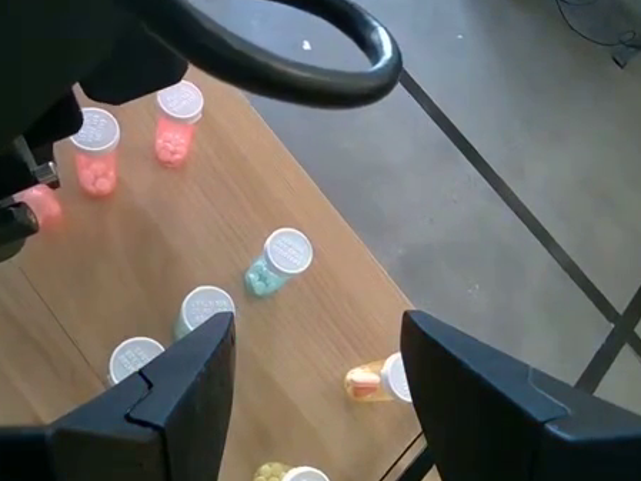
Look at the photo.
the white cap at 179,97 side-to-side offset from the fingertips (inches; count right as positive): -3
forward gap from the gripper tips along the tool axis to the bottle at 283,261 (inches): 5
in-hand camera vertical offset from the gripper's centerline to the white cap at 179,97 (inches; count down as positive): -2
end effector to the white cap at 179,97 axial (inches): 7
